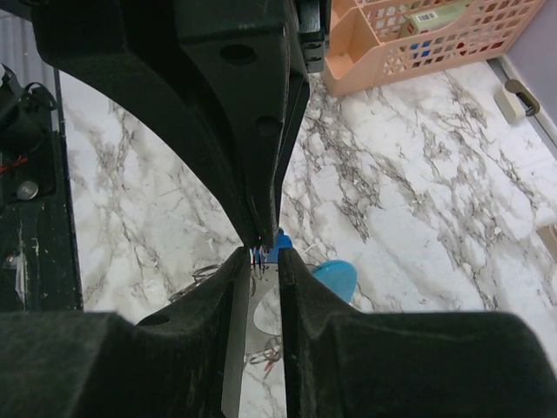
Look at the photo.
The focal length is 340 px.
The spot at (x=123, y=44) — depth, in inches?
2.7 in
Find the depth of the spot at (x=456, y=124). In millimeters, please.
536 mm
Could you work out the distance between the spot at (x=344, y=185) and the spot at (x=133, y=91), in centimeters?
43.1 cm
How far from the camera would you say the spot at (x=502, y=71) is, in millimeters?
576 mm
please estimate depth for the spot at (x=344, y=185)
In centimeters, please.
49.7 cm
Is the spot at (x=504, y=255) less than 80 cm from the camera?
yes
